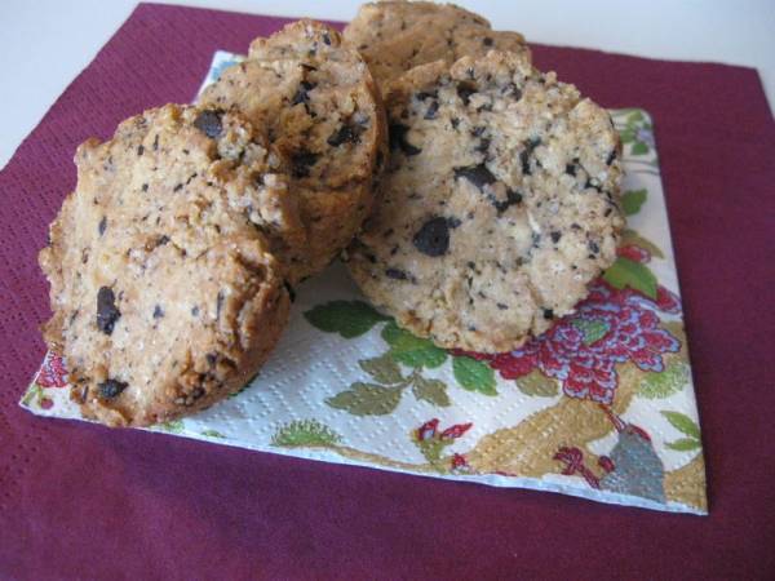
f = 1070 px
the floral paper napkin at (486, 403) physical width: 109 mm
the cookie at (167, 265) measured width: 65 mm
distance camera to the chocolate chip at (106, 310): 220 mm
